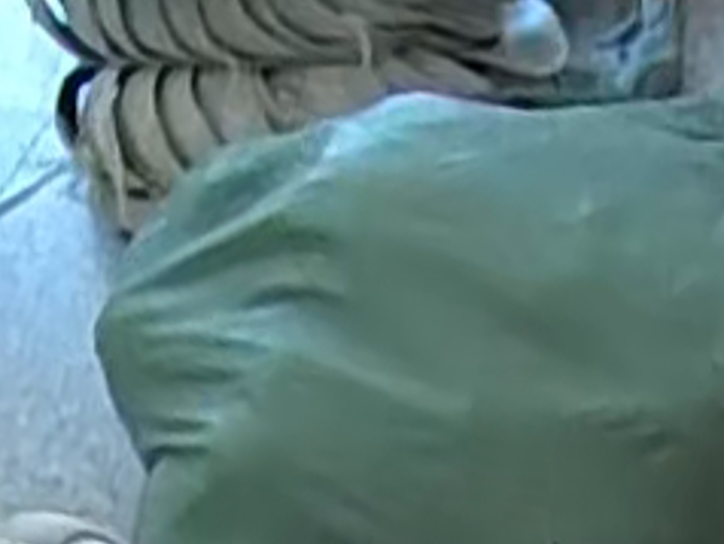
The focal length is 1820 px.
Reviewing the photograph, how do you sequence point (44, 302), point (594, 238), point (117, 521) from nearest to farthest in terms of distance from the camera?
point (594, 238), point (117, 521), point (44, 302)

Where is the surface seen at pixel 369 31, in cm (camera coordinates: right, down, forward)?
(0.7, -21.0, 159.0)

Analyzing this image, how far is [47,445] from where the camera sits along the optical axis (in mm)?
1437

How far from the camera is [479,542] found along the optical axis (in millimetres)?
1033

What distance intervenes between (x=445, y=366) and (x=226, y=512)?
0.513ft

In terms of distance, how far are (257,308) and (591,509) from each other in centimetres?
23.5

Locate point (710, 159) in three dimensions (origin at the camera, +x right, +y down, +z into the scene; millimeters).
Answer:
(216, -70, 1131)

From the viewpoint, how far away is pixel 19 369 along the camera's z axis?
59.73 inches

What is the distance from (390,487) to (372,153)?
20.9 cm

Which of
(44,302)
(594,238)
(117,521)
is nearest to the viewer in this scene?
(594,238)

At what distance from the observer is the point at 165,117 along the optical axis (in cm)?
164.6

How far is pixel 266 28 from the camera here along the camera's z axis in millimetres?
1569

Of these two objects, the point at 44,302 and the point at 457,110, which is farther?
the point at 44,302

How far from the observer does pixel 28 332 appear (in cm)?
156.0

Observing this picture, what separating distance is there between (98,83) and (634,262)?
80.1cm

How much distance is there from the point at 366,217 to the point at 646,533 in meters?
0.244

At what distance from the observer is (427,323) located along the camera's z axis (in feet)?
3.385

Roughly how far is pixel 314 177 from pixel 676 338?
25.6cm

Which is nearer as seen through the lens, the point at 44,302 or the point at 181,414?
the point at 181,414

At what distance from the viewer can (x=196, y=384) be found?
1.108 m

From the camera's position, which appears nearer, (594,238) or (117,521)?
(594,238)

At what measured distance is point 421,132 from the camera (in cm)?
111.3

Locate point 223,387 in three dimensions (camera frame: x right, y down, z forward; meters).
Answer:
(-0.082, 0.069, 1.086)
